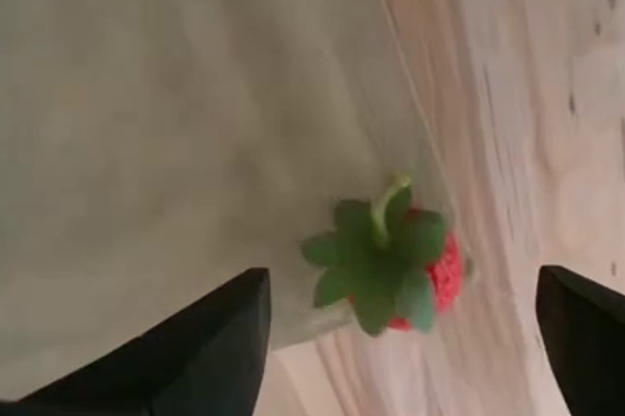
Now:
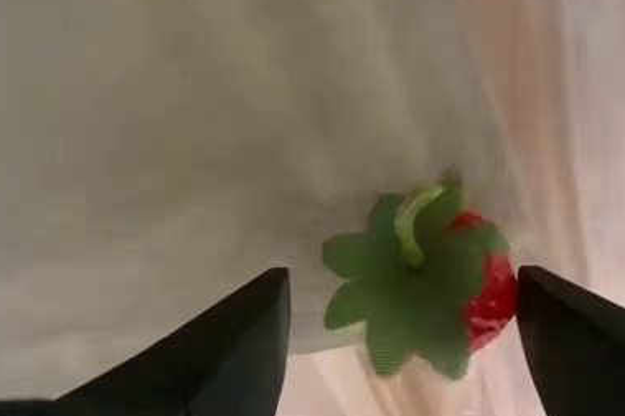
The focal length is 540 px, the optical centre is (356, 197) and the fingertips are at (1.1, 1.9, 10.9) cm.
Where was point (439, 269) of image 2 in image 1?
[404, 250]
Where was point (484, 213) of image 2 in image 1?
[428, 209]
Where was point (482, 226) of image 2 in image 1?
[433, 215]
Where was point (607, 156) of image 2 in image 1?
[513, 164]
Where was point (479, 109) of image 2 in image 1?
[415, 126]
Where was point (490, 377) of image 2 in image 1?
[430, 357]
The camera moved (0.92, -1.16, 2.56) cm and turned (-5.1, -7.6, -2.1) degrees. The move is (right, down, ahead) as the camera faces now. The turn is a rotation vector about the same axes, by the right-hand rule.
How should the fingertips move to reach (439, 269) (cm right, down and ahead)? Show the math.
Same point in image 1: (404, 250)
Lens distortion: small
Corrected for the turn = (404, 250) rotated by (5.1, 7.6, 2.1) degrees = (476, 205)
Parallax in y = 205 − 269 = -64 px
Pixels from centre = 205 − 197 = 8 px
Depth = (focal length × move down − pixels from centre × move ahead) ÷ parallax = (540 × (-1.16) − 8 × 2.56) ÷ (-64) = (-626.4 − 20.48) ÷ (-64) = -646.88 ÷ (-64) = 10.1 cm
Right of the camera = (x − centre x) × depth ÷ focal length = (439 − 356) × 10.1 ÷ 540 = 1.6 cm
Down from the camera = (y − centre y) × depth ÷ focal length = (269 − 197) × 10.1 ÷ 540 = 1.3 cm
From the fingertips = (right, down, depth) − fingertips = (1.6, 1.3, 10.1) − (1.1, 1.9, 10.9) = (0.5, -0.6, -0.8) cm
If I closed now, would that point be between the fingertips? yes
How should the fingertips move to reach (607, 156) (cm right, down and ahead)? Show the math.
Same point in image 1: (513, 164)
Lens distortion: small
Corrected for the turn = (513, 164) rotated by (5.1, 7.6, 2.1) degrees = (598, 120)
Parallax in y = 120 − 156 = -36 px
Pixels from centre = 120 − 197 = -77 px
Depth = (focal length × move down − pixels from centre × move ahead) ÷ parallax = (540 × (-1.16) − (-77) × 2.56) ÷ (-36) = (-626.4 − (-197.12)) ÷ (-36) = -429.28 ÷ (-36) = 11.9 cm
Right of the camera = (x − centre x) × depth ÷ focal length = (607 − 356) × 11.9 ÷ 540 = 5.5 cm
Down from the camera = (y − centre y) × depth ÷ focal length = (156 − 197) × 11.9 ÷ 540 = -0.9 cm
From the fingertips = (right, down, depth) − fingertips = (5.5, -0.9, 11.9) − (1.1, 1.9, 10.9) = (4.4, -2.8, 1.0) cm
If I closed now, would that point be between the fingertips? no
